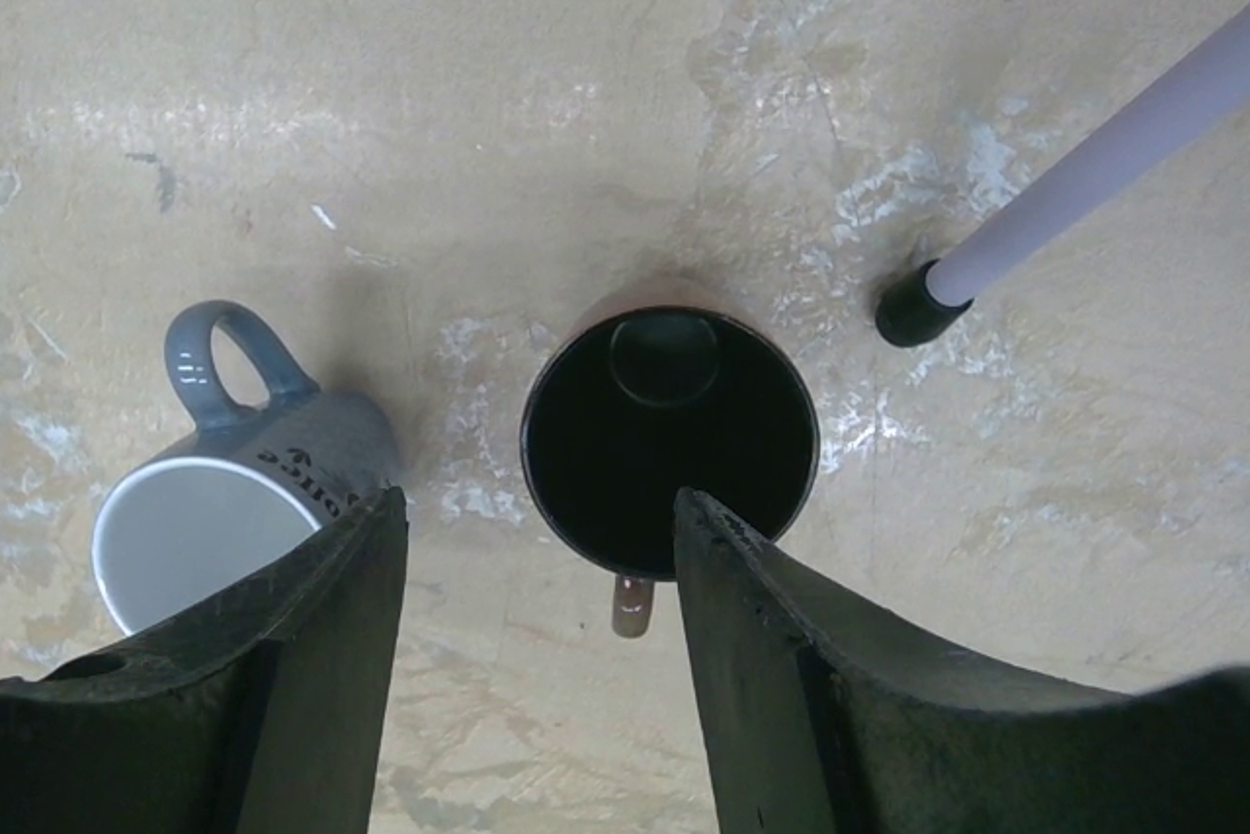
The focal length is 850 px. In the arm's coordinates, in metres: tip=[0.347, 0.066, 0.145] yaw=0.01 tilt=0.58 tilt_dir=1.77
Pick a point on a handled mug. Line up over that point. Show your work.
Handled mug: pixel (229, 487)
Where the gripper would land: (572, 433)
Error right in the picture ≈ -0.082 m
Error up in the picture ≈ -0.009 m
Picture right, in the arm's axes = (cos(yaw), sin(yaw)) = (cos(0.01), sin(0.01)) = (1.000, 0.010)
Picture up, in the arm's axes = (-sin(yaw), cos(yaw)) = (-0.010, 1.000)
Move = error right × picture right + error up × picture up = -0.082 × (1.000, 0.010) + (-0.009) × (-0.010, 1.000) = (-0.082, -0.010) m
Target = tip + move = (0.347, 0.066) + (-0.082, -0.010) = (0.265, 0.056) m
Distance to move = √((-0.082)² + (-0.010)²) = 0.083 m
Already lined up (within 0.02 m)? 0.083 ≥ 0.02, so no
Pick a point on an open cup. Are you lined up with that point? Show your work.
Open cup: pixel (666, 434)
Where the gripper would land: (572, 433)
Error right in the picture ≈ 0.026 m
Error up in the picture ≈ -0.013 m
Picture right, in the arm's axes = (cos(yaw), sin(yaw)) = (cos(0.01), sin(0.01)) = (1.000, 0.010)
Picture up, in the arm's axes = (-sin(yaw), cos(yaw)) = (-0.010, 1.000)
Move = error right × picture right + error up × picture up = 0.026 × (1.000, 0.010) + (-0.013) × (-0.010, 1.000) = (0.026, -0.013) m
Target = tip + move = (0.347, 0.066) + (0.026, -0.013) = (0.373, 0.053) m
Distance to move = √(0.026² + (-0.013)²) = 0.029 m
Lined up (within 0.02 m)? 0.029 ≥ 0.02, so no
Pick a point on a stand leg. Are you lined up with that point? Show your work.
Stand leg: pixel (1094, 176)
Where the gripper would land: (572, 433)
Error right in the picture ≈ 0.113 m
Error up in the picture ≈ 0.064 m
Picture right, in the arm's axes = (cos(yaw), sin(yaw)) = (cos(0.01), sin(0.01)) = (1.000, 0.010)
Picture up, in the arm's axes = (-sin(yaw), cos(yaw)) = (-0.010, 1.000)
Move = error right × picture right + error up × picture up = 0.113 × (1.000, 0.010) + 0.064 × (-0.010, 1.000) = (0.112, 0.065) m
Target = tip + move = (0.347, 0.066) + (0.112, 0.065) = (0.459, 0.131) m
Distance to move = √(0.112² + 0.065²) = 0.129 m
Lined up (within 0.02 m)? 0.129 ≥ 0.02, so no
